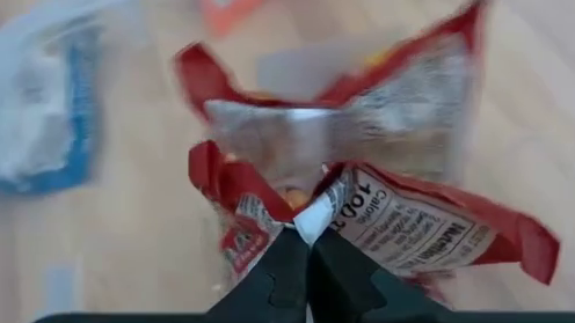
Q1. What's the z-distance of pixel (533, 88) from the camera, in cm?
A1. It's about 24.9 cm away.

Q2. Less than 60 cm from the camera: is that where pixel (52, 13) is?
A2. yes

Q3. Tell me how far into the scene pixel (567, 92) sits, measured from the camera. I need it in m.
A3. It's about 0.245 m away.

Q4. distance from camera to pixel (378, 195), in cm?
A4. That's 11.2 cm.

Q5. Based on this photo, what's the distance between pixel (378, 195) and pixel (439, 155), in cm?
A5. Straight line: 3.9 cm.

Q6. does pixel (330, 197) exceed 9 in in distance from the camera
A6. no

